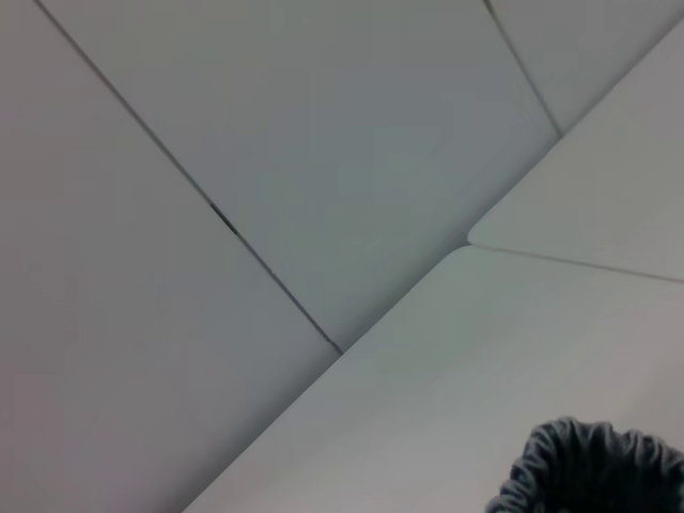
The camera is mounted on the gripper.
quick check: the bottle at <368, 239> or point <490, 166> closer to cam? Not in this picture.
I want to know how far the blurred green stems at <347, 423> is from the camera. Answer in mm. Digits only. Not found.
